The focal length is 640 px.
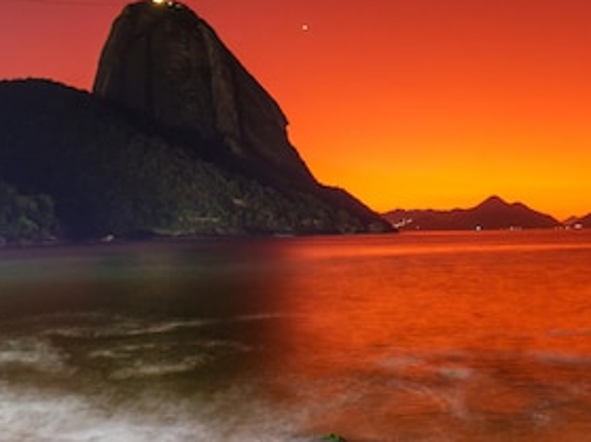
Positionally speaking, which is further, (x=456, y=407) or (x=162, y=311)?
(x=162, y=311)

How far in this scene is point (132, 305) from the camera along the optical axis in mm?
43376

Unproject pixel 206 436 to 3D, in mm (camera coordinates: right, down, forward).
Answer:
(-1813, 4714, 15172)

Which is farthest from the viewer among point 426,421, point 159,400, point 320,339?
point 320,339

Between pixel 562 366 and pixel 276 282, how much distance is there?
132 ft

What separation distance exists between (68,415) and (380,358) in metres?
10.7

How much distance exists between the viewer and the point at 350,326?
32359mm

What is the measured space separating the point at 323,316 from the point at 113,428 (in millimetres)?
21286

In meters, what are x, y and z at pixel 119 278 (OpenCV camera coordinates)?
(-16.11, 5.23, 65.45)

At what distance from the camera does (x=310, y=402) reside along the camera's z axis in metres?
17.8

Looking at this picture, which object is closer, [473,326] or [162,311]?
[473,326]

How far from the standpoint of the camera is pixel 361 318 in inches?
1391

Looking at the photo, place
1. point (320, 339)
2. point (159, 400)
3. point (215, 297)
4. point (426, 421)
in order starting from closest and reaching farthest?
point (426, 421) < point (159, 400) < point (320, 339) < point (215, 297)

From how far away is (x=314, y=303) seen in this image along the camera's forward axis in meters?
43.0

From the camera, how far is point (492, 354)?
77.2 ft

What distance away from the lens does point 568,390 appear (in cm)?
1739

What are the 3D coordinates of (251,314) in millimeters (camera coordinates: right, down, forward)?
(-2249, 5248, 38238)

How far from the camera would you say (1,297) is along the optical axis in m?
50.8

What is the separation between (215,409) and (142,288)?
38.3 metres

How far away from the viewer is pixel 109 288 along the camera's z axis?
2169 inches

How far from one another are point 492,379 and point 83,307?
29983mm

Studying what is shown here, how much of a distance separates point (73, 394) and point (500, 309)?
957 inches

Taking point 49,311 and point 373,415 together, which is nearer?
point 373,415
